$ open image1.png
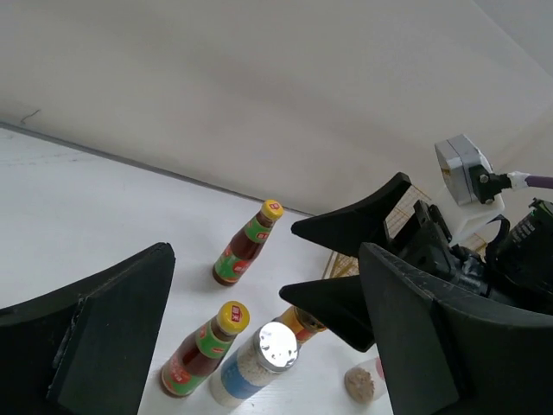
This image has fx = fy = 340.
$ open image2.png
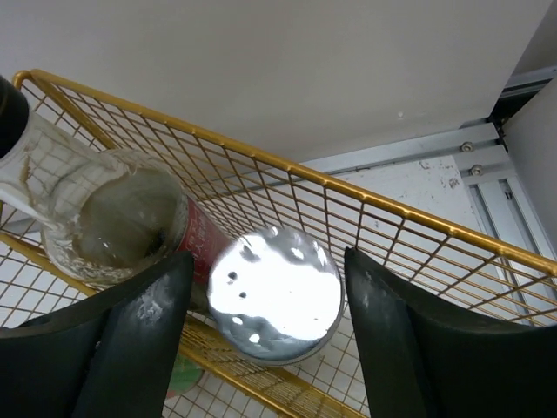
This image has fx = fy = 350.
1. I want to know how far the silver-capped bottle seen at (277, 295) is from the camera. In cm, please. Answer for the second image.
14.5 centimetres
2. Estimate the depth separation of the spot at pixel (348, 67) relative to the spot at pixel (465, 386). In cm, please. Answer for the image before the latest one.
57.2 centimetres
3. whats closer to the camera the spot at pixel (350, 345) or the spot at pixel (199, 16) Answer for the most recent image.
the spot at pixel (199, 16)
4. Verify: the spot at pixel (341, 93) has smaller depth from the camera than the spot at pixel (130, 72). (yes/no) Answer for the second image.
no
